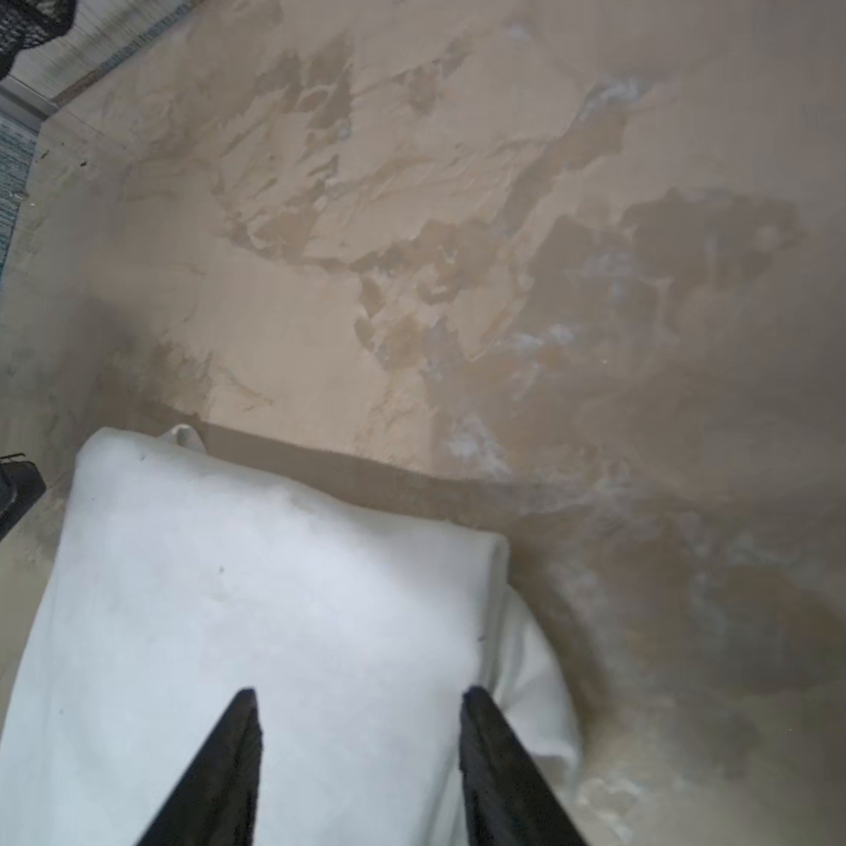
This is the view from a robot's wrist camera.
Suppose you drive the end effector forward by 18 centimeters. Would you still come up short of the cloth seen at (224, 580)?
Answer:
No.
The cloth, left of the hand or right of it?
Answer:
Left.
